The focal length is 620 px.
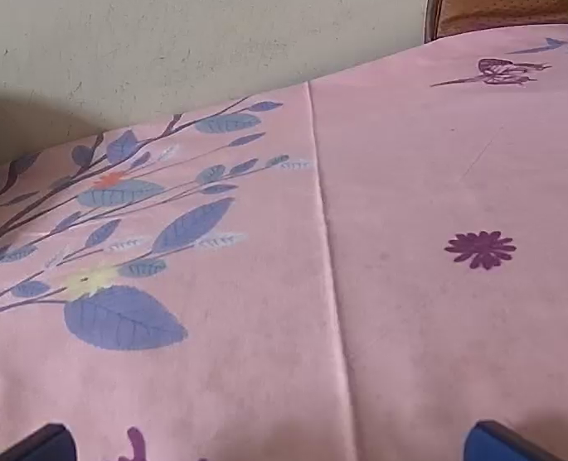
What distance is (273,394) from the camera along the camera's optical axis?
178mm

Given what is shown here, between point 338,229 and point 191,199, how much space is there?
100 millimetres

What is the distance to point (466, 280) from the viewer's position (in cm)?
20.2

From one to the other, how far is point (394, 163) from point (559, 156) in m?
0.080

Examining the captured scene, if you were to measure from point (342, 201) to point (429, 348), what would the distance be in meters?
0.110

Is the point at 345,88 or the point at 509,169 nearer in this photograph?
the point at 509,169

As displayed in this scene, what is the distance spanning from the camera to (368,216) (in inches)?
10.13

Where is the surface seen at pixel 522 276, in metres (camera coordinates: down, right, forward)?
(0.014, 0.080, 0.196)

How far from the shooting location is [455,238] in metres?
0.226

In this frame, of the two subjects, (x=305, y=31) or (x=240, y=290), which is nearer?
(x=240, y=290)

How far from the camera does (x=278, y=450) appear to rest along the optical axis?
15.9 cm

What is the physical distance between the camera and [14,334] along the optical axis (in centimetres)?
24.7

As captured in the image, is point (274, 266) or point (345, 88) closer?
point (274, 266)

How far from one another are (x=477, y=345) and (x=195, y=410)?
0.087m

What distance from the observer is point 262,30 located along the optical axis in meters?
0.447

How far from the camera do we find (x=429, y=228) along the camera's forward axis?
235 millimetres

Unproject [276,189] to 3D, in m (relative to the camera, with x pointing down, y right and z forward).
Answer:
(-0.021, -0.004, 0.305)

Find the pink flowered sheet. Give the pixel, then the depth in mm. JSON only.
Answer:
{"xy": [428, 296], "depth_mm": 200}
